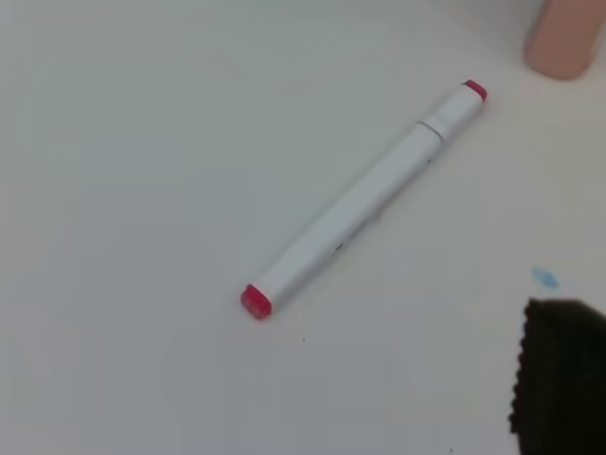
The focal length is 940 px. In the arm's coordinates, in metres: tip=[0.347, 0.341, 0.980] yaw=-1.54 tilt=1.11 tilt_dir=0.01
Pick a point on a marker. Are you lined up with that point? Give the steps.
Marker: at (366, 199)
Spot straight below the gripper: below the picture
Gap right in the picture: about 0.075 m
Gap up in the picture: about 0.162 m
Picture right, in the arm's axes = (cos(yaw), sin(yaw)) = (cos(-1.54), sin(-1.54)) = (0.031, -1.000)
Picture up, in the arm's axes = (-sin(yaw), cos(yaw)) = (1.000, 0.031)
Move = gap right * picture right + gap up * picture up = 0.075 * (0.031, -1.000) + 0.162 * (1.000, 0.031) = (0.164, -0.070) m
Target = tip + move = (0.347, 0.341) + (0.164, -0.070) = (0.511, 0.271) m
Distance to move = sqrt(0.164^2 + (-0.070)^2) = 0.178 m
Lined up (within 0.02 m)? 0.178 >= 0.02, so no
